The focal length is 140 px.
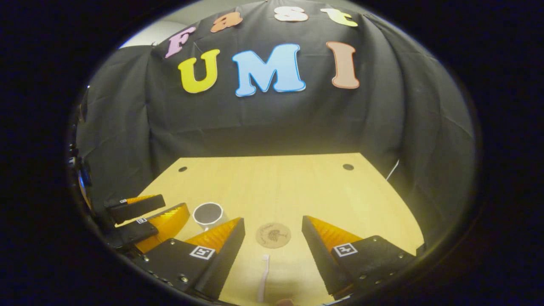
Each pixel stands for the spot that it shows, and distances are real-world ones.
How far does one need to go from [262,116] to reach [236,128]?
0.483 ft

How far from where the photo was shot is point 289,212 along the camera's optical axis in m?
0.374

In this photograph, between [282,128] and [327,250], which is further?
[282,128]

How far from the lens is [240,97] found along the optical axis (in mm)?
568

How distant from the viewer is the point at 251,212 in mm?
376

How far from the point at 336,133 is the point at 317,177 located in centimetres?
29.7

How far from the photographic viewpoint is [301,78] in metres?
0.504

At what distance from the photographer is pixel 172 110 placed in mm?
595

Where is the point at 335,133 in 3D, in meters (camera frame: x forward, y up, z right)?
(0.642, 0.134, 0.325)

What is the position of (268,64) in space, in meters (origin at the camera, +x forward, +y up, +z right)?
(0.471, 0.462, -0.017)

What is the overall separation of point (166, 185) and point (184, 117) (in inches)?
16.95

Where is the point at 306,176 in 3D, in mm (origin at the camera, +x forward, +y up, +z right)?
(531, -92, 137)

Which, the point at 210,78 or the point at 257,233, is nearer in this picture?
the point at 257,233

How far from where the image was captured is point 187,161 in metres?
0.695

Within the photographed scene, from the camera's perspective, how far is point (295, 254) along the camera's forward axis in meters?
0.241

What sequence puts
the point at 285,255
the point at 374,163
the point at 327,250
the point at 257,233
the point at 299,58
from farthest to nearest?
the point at 374,163 → the point at 299,58 → the point at 257,233 → the point at 285,255 → the point at 327,250

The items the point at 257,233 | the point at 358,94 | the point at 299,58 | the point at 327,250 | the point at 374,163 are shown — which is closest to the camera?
the point at 327,250

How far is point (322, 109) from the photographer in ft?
1.914

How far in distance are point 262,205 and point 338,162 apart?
437mm

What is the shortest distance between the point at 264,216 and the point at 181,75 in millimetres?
862

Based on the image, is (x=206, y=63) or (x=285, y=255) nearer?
(x=285, y=255)

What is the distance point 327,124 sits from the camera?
0.620 meters

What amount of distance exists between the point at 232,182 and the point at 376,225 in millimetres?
544
